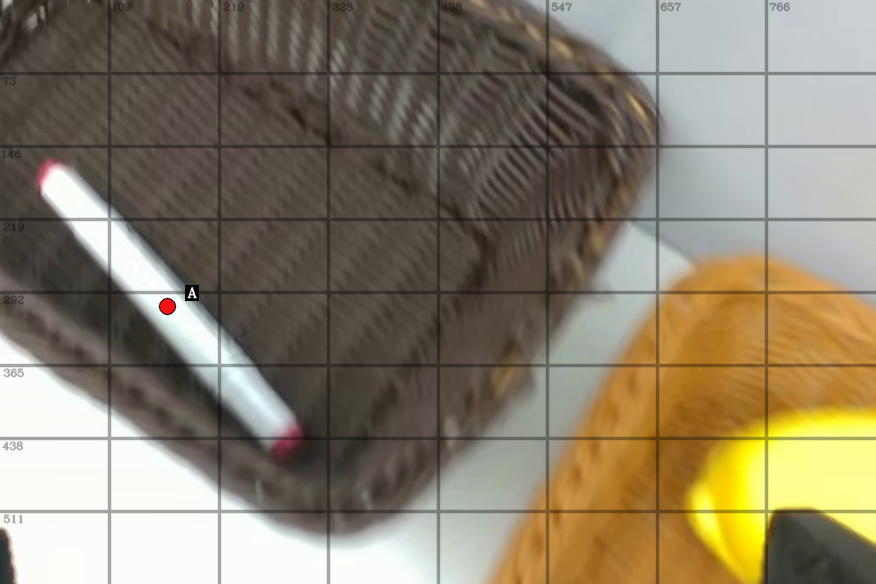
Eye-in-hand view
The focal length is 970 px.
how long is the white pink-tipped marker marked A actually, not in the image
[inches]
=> 6.5
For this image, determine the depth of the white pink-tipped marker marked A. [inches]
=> 15.4
